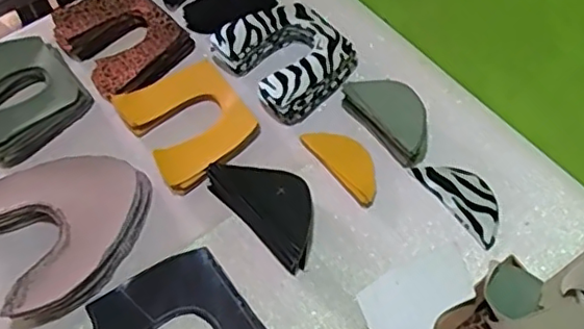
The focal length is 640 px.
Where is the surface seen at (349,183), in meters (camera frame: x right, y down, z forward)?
(0.062, 0.021, 0.693)

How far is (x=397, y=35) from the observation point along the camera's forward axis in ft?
2.768

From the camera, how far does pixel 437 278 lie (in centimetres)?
51.5

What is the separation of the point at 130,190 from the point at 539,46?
1.482 ft

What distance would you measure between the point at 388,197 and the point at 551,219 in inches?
6.59

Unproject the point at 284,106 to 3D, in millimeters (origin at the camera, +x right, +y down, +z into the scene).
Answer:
(-8, -66, 724)

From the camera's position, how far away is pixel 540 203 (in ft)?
2.200

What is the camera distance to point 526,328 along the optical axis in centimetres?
48.4

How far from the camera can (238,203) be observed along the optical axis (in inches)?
26.60

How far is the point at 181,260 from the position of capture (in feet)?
2.166

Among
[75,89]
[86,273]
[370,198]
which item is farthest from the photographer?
[75,89]

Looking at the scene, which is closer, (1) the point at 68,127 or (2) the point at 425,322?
(2) the point at 425,322

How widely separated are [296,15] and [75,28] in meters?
0.295

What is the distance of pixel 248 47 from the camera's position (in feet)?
2.589

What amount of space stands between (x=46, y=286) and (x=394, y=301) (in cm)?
33.5

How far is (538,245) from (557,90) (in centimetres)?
16.1

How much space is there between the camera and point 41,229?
2.365 ft

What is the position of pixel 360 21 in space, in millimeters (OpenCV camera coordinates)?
(94, -195, 865)

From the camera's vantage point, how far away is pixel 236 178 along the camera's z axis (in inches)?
26.99

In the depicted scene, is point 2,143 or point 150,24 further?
point 150,24

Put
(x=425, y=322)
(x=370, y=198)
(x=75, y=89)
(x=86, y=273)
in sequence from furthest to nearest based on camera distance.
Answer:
1. (x=75, y=89)
2. (x=370, y=198)
3. (x=86, y=273)
4. (x=425, y=322)

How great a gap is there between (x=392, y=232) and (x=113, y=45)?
459 mm

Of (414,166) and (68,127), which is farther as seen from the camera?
(68,127)
